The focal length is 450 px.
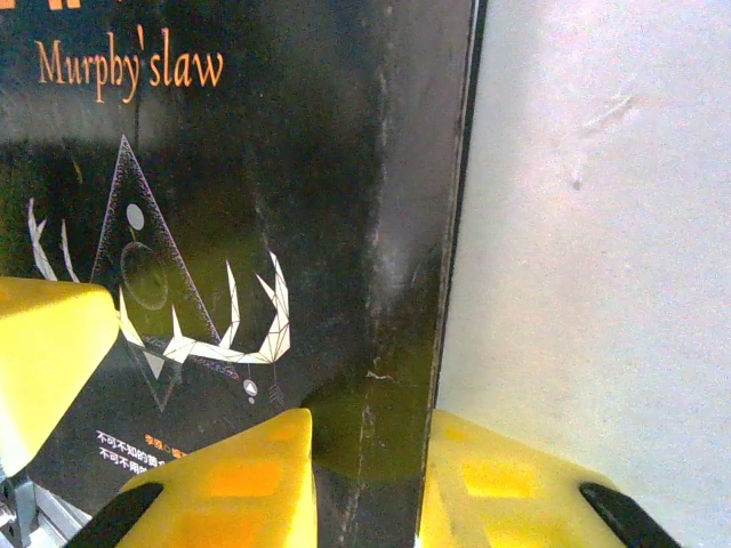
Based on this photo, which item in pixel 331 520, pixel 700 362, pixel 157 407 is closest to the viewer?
pixel 700 362

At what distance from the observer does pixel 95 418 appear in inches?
5.35

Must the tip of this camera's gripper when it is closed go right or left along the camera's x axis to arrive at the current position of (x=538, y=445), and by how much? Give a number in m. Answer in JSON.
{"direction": "right", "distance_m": 0.030}

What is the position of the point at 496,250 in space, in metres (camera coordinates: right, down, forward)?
(0.022, -0.004, 0.074)

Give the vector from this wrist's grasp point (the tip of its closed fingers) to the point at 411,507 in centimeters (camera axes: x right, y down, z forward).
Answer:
(0.8, 1.0, -1.0)

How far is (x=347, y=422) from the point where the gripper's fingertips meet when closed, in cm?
0.9

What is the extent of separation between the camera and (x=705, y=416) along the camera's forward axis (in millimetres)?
65

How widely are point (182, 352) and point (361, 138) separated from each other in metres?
0.068

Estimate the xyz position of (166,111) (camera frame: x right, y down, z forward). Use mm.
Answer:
(-39, -32, 88)

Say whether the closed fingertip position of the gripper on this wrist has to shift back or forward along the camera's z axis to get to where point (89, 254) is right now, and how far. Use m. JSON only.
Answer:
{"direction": "forward", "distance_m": 0.020}

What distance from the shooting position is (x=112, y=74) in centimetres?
9.3

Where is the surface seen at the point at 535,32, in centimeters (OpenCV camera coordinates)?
(2.4, -3.3, 6.2)

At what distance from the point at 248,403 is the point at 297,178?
0.053 metres

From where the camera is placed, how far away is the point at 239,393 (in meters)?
0.100

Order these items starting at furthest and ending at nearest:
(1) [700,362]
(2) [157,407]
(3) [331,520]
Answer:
(2) [157,407]
(3) [331,520]
(1) [700,362]

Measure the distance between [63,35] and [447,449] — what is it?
115 millimetres

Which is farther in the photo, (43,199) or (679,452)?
(43,199)

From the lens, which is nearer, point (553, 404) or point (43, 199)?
point (553, 404)

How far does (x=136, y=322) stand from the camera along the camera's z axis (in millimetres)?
112

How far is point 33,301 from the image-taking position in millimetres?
89

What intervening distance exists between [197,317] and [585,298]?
7.8cm

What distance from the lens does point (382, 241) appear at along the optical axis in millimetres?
74

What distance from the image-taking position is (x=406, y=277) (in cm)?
7.3

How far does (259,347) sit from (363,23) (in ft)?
0.205

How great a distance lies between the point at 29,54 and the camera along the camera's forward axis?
104mm
